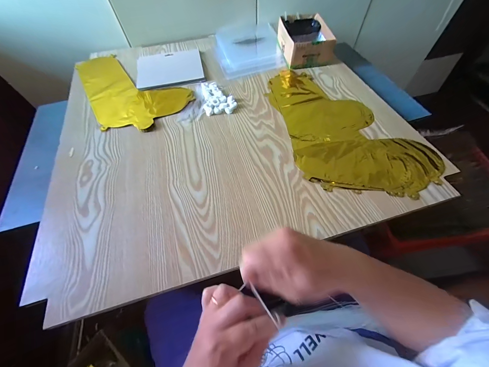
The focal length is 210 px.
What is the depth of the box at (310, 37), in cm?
64.2
